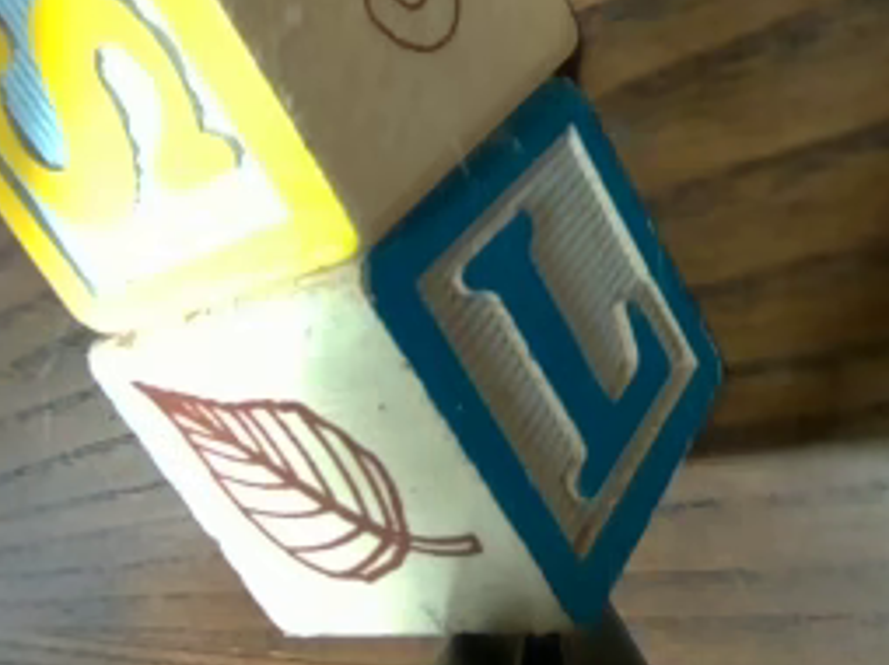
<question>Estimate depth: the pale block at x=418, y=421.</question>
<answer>7.0 centimeters</answer>
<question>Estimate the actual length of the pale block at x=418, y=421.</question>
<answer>4.0 centimeters</answer>
